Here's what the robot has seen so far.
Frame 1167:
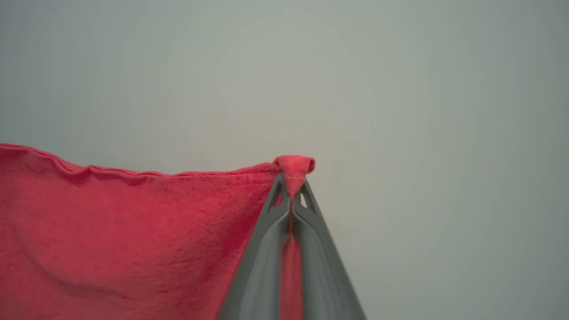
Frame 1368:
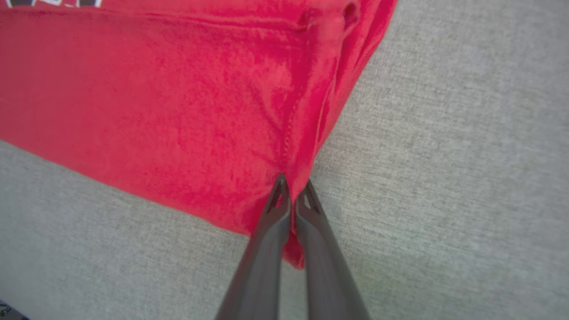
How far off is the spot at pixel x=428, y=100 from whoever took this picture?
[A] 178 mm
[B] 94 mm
B
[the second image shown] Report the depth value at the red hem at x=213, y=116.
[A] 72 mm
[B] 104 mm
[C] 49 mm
B
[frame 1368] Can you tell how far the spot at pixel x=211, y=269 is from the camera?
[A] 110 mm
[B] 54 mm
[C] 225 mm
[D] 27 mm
A
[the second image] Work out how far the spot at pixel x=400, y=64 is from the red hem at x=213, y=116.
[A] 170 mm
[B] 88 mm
B
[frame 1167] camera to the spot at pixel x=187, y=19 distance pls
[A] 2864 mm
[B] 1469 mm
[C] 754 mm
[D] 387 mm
D
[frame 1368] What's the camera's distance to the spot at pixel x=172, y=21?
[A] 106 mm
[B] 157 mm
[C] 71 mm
A
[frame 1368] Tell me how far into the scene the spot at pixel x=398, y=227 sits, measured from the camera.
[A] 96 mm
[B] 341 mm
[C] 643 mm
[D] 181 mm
A
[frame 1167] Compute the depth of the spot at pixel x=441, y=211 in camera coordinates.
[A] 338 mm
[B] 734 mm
A
